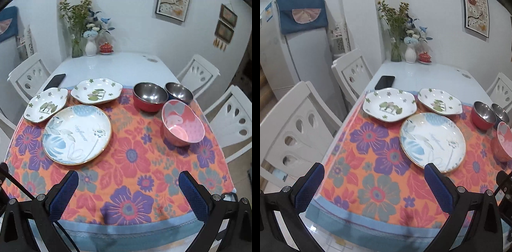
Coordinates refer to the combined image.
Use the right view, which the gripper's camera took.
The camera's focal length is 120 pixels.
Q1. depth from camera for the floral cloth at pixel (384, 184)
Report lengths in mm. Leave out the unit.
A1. 249

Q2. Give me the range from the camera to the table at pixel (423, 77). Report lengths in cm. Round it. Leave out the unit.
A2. 65

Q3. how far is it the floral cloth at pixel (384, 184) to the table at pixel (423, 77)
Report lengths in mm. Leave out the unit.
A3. 626

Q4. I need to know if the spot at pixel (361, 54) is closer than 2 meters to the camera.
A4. Yes.

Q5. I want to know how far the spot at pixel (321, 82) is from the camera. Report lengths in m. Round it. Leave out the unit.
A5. 0.95

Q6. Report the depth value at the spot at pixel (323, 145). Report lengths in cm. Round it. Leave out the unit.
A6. 41

